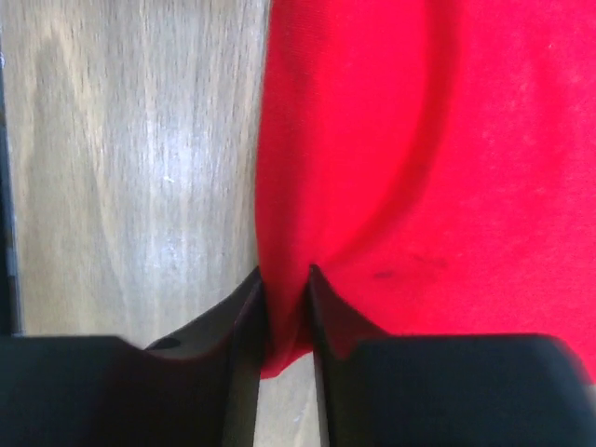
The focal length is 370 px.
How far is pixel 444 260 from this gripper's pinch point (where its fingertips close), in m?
0.065

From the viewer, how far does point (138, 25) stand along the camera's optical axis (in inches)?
4.82

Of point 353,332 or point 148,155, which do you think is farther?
point 148,155

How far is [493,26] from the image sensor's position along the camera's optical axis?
122mm

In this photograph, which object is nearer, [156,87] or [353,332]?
[353,332]

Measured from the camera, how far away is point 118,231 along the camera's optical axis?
0.143 m

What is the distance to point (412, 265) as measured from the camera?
14.9 centimetres

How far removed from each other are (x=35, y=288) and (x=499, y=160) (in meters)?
0.191

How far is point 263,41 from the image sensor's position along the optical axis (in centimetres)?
12.7

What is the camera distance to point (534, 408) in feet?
0.097

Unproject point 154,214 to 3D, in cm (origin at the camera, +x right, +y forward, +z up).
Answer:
(-5.7, 14.2, 0.4)

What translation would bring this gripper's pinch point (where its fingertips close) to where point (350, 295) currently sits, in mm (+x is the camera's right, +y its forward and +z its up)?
(27, 1, -9)

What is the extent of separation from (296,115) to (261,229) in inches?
1.77

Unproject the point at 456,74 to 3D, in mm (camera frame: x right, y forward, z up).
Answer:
(54, 126, 53)

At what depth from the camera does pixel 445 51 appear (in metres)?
0.125

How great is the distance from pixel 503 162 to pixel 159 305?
0.490 ft

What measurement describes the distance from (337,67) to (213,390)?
0.105 meters

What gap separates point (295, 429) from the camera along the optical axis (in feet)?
0.591

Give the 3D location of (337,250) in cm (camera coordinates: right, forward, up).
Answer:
(1.4, 14.2, -1.0)

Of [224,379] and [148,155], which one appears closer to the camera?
[224,379]

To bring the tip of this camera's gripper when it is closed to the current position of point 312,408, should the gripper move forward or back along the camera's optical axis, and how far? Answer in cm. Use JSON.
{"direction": "forward", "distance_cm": 2.8}

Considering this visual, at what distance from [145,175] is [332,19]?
0.087 m

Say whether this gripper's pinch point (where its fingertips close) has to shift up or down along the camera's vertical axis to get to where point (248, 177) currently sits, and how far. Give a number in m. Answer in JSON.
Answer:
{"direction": "up", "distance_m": 0.038}

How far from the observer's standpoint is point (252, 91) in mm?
132
